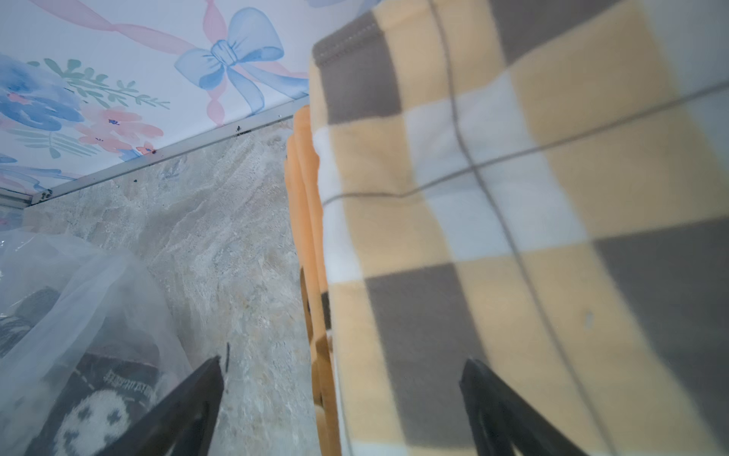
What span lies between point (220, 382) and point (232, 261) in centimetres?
27.2

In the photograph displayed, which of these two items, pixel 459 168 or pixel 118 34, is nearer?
pixel 459 168

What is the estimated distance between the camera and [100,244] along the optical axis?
445 mm

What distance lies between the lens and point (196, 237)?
0.372 metres

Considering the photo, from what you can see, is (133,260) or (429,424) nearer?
(429,424)

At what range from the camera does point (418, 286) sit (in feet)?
0.455

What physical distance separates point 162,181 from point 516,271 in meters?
0.507

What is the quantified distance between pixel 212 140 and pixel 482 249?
16.88 inches

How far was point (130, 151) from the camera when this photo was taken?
17.99 inches

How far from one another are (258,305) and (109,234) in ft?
1.120

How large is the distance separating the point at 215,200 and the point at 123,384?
0.739 ft

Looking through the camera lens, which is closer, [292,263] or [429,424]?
[429,424]

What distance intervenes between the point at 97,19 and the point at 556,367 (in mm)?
471

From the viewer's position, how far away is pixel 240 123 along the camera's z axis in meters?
0.404

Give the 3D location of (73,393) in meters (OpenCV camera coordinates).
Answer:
(-0.275, 0.155, 0.255)

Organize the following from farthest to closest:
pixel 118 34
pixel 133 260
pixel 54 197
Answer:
pixel 54 197
pixel 133 260
pixel 118 34

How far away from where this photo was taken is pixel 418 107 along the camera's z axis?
0.496 feet

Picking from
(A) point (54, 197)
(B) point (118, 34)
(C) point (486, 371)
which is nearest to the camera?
(C) point (486, 371)

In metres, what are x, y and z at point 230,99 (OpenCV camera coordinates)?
(-0.171, -0.174, 0.369)

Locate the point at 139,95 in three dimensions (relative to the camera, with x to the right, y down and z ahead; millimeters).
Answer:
(-290, -172, 354)

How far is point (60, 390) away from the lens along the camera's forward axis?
257 mm

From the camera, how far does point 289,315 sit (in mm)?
295

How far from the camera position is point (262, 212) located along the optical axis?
1.129 ft
